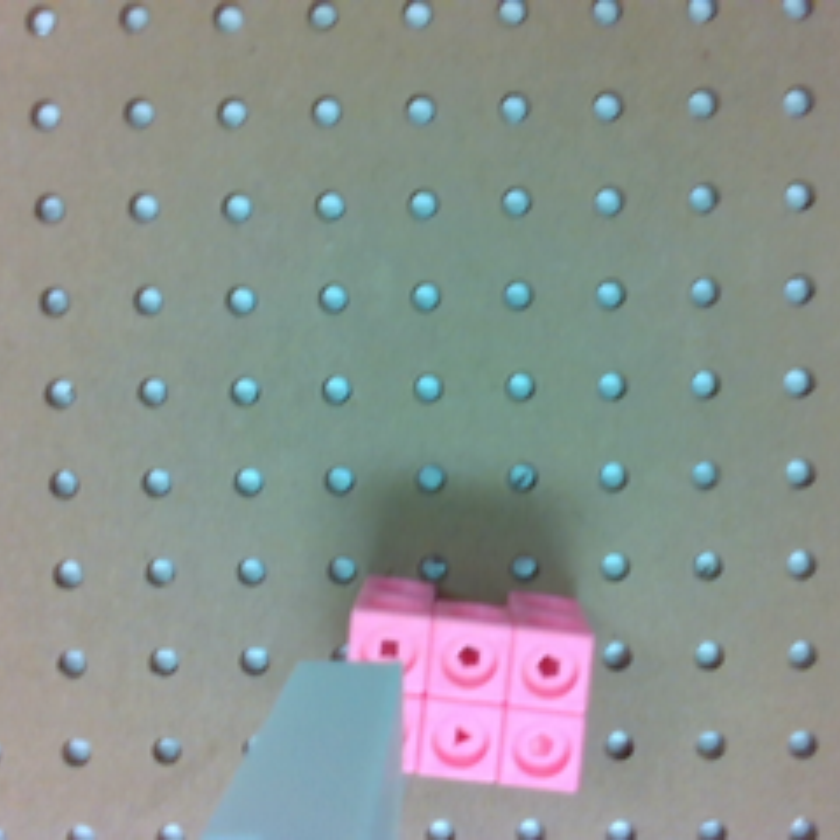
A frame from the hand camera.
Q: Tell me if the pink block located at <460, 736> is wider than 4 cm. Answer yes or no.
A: no
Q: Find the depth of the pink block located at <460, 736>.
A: ~10 in
